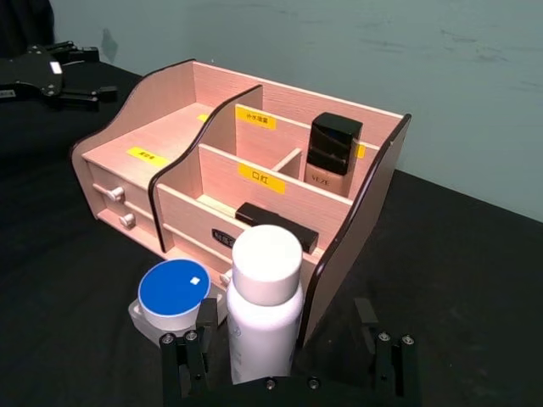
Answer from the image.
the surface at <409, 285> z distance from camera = 328 millimetres
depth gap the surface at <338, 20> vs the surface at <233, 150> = 74 millimetres
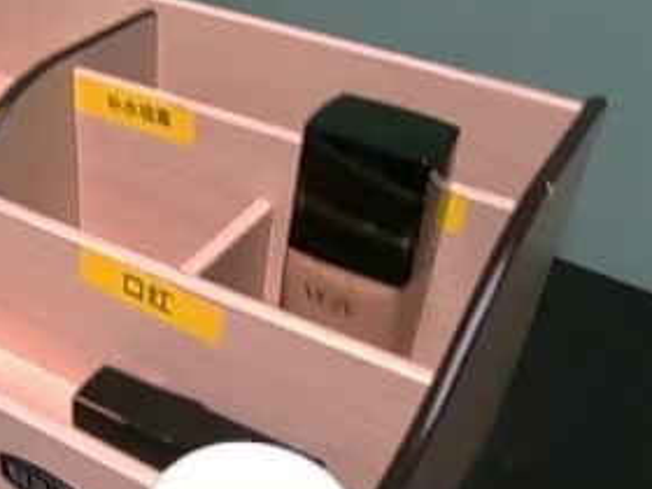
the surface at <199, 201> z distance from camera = 317 millimetres
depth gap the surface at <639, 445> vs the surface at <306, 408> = 124 millimetres
